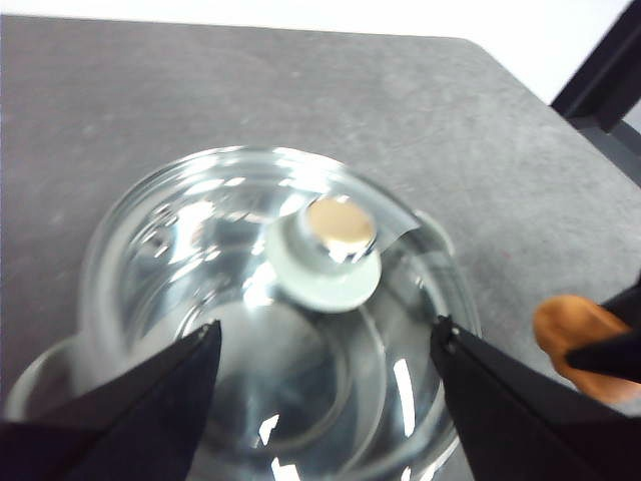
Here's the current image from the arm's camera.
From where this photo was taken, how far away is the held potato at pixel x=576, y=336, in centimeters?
25.5 cm
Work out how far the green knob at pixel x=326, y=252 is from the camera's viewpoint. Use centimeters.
23.1 cm
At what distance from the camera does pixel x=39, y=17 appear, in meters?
0.586 m
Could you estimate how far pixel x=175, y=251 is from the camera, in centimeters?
31.2 cm
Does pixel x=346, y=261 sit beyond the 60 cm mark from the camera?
no
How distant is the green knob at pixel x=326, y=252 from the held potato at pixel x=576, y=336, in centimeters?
14.9 cm
